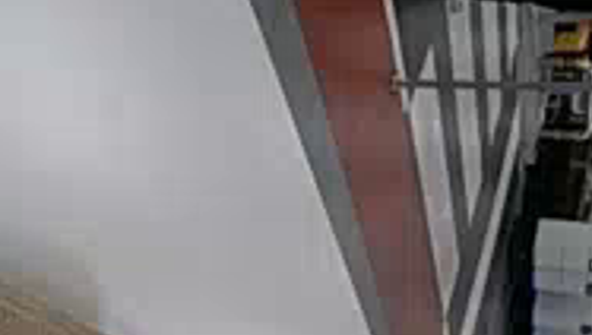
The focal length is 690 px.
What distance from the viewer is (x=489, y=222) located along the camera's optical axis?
6.38 metres

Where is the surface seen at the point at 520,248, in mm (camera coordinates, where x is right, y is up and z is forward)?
(2536, -942, 8119)

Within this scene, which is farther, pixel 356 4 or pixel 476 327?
pixel 476 327

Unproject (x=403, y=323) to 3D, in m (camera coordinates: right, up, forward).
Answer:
(0.636, -0.942, 4.132)

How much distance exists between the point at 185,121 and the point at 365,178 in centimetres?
288.0

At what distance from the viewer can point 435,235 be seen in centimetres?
461.0

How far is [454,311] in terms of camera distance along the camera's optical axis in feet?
17.77

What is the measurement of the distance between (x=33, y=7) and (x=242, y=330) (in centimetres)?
27.9

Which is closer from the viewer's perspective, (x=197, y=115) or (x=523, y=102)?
(x=197, y=115)

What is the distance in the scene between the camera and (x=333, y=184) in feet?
9.44

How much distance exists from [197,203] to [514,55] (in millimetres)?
6656

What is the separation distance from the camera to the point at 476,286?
6.15 meters

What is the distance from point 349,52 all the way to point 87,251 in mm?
2654

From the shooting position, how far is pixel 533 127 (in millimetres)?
8089

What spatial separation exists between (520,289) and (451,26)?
4.72 metres

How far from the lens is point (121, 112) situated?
1.118 ft

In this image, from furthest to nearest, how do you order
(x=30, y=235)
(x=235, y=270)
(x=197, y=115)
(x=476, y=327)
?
(x=476, y=327), (x=235, y=270), (x=197, y=115), (x=30, y=235)

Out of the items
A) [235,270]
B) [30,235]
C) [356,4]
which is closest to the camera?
[30,235]

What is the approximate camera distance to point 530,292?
26.982 ft

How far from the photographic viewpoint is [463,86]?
3.37 meters

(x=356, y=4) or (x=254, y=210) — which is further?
(x=356, y=4)

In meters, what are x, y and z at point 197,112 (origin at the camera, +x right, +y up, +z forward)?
(-0.058, 0.032, 0.405)

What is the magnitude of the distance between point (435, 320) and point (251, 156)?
4.64 meters
